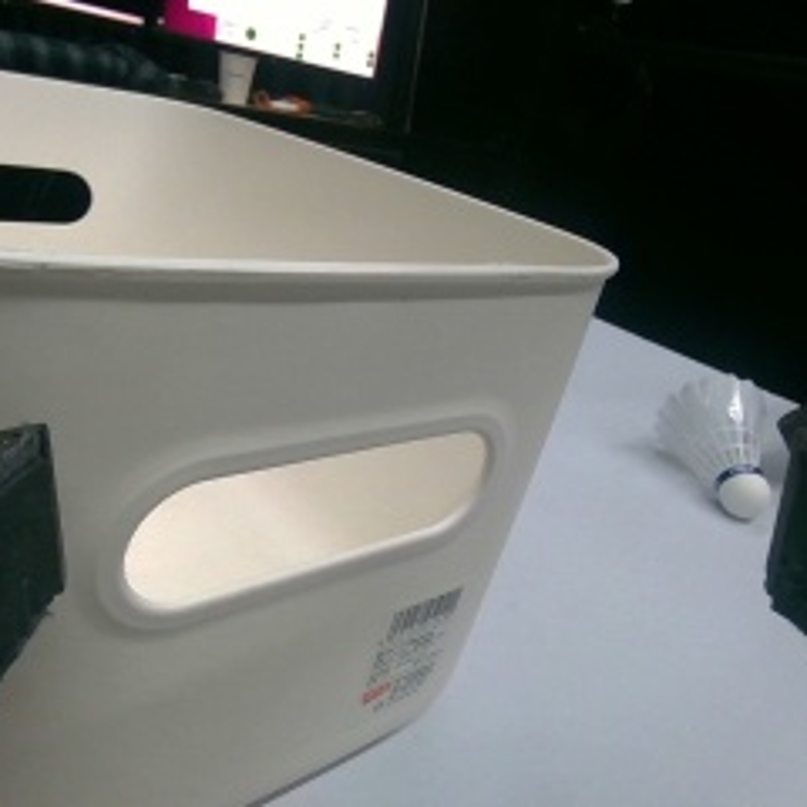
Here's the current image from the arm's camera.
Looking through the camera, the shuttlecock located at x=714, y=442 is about 42.2 cm away.
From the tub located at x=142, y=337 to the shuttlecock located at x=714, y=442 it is 39.9 cm.
